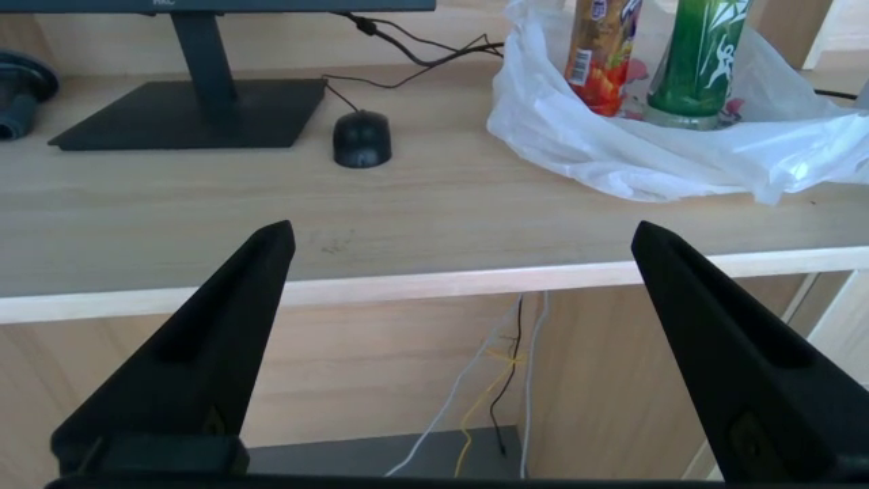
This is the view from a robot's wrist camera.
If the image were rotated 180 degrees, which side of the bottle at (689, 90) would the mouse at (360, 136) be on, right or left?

right

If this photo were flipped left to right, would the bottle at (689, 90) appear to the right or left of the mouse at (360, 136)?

left

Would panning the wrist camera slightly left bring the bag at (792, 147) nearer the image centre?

no

